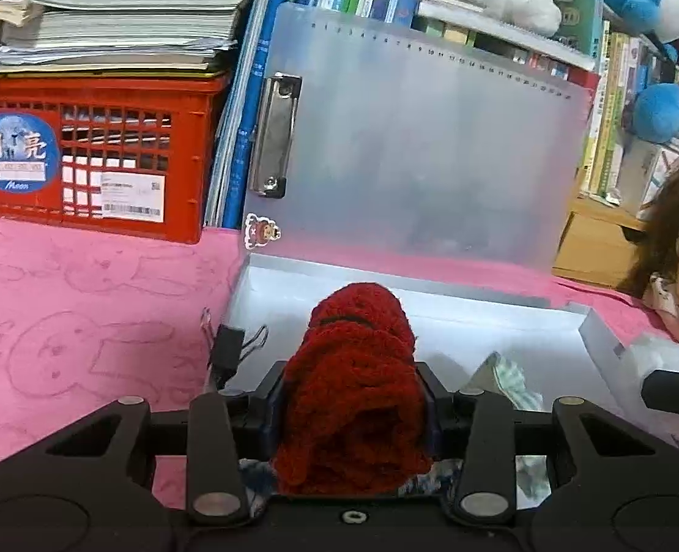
(1) How far off is the point at (134, 275) from whoever took this picture? (in mm) Roughly is fine.
Solution: About 327 mm.
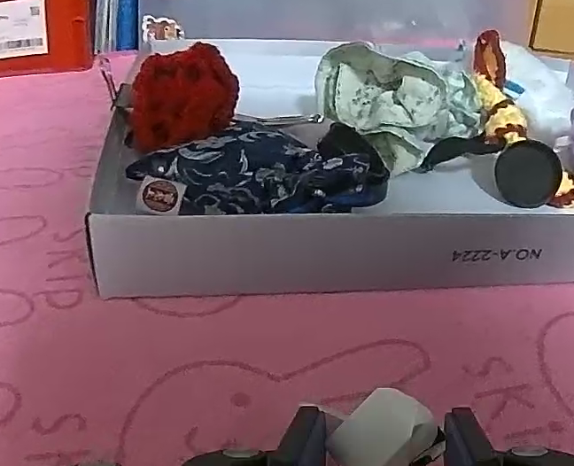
(2) How far off is the point at (569, 107) from whoever took this picture? (in mm) Roughly is fine.
Solution: About 346 mm.
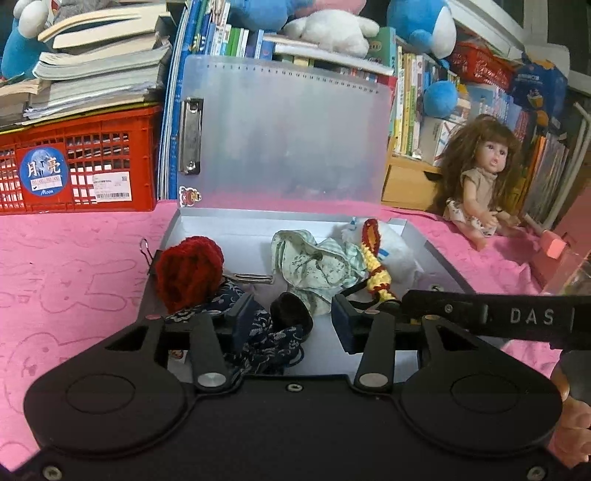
(3) How far off is the point at (486, 417) from whoever took this picture? (in mm) Roughly is fine.
Solution: About 39 mm.
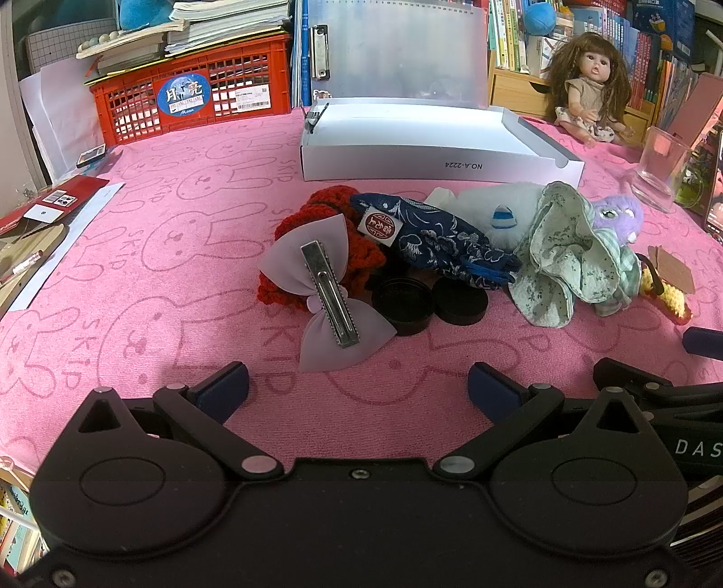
(4) How far off is the point at (376, 538) from whoever took this picture? (in mm) Roughly is fine.
Solution: About 41 mm.
